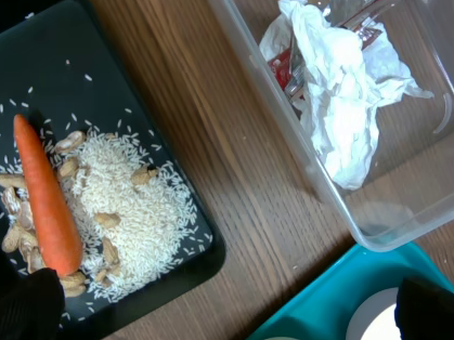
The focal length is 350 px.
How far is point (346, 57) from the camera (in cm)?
23.9
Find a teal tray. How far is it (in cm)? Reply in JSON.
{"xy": [312, 319], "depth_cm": 32.8}
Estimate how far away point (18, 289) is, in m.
0.077
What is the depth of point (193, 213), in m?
0.312
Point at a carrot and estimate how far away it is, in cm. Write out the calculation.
Position in the image: (60, 244)
Edges: (30, 126), (67, 274)
Size in pixels = sqrt((67 - 30)^2 + (274 - 126)^2) = 153 px
Real size ≈ 12.5 cm
Distance from the camera = focal length * real size / size in pixels = 350 * 12.5 / 153 = 28.6 cm
